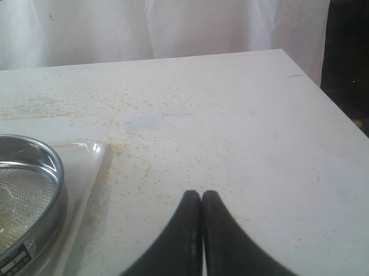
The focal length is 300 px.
| the small label plate at <15, 259> target offset from the jaw tips (mm) | 144 to the left / 105 down / 93 forward |
